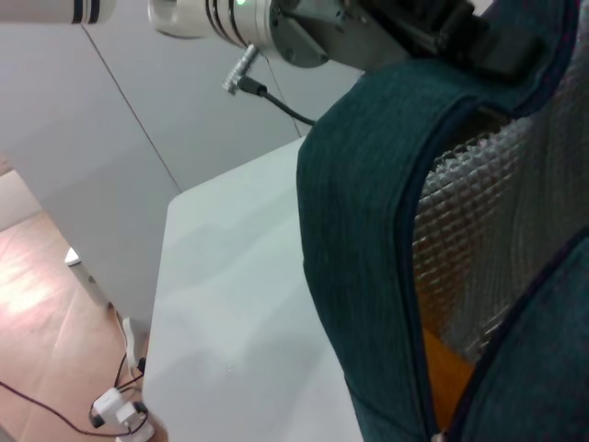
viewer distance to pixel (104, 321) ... 2.17 metres
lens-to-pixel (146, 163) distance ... 1.49 metres
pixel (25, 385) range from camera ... 2.01 metres
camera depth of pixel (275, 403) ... 0.36 metres
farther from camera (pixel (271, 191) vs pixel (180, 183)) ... pixel (180, 183)
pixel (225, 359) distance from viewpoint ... 0.41 metres
